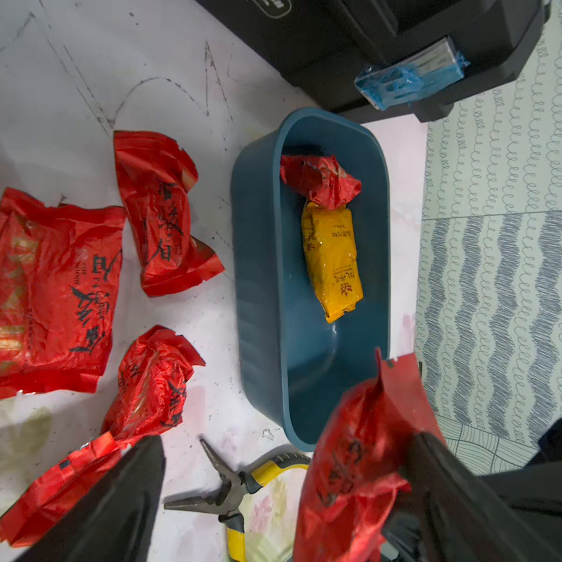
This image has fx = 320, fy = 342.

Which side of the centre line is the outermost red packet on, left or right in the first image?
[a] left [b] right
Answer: [a] left
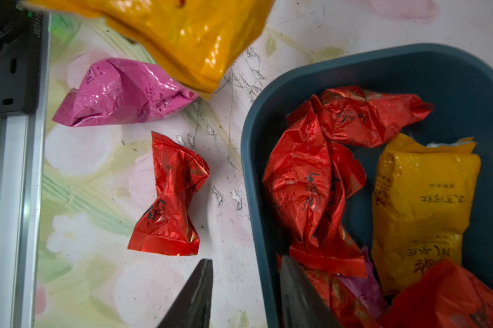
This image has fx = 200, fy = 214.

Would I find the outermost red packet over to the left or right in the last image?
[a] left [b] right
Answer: [b] right
